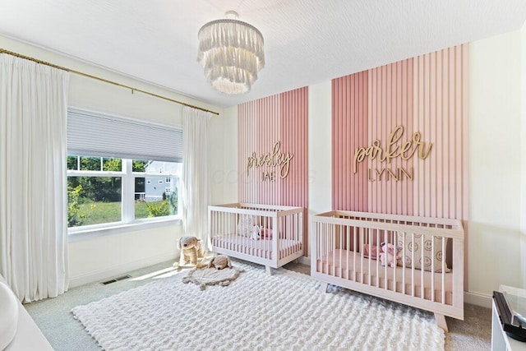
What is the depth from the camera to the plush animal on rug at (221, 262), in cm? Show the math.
Opposite edges: (207, 265), (231, 261)
True size parallel to the image plane: about 28.9 cm
Size in pixels = sqrt((231 - 207)^2 + (265 - 261)^2) = 24 px
Focal length: about 250 px
Distance = focal length * true size / size in pixels = 250 * 28.9 / 24 = 301.0 cm
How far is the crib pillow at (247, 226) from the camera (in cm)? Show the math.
Opposite edges: (246, 214), (246, 236)
True size parallel to the image plane: about 30.0 cm
Size in pixels = 236 - 214 = 22 px
Distance = focal length * true size / size in pixels = 250 * 30.0 / 22 = 340.9 cm
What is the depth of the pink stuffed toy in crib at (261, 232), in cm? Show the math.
Opposite edges: (251, 233), (272, 233)
True size parallel to the image plane: about 28.3 cm
Size in pixels = 272 - 251 = 21 px
Distance = focal length * true size / size in pixels = 250 * 28.3 / 21 = 336.9 cm
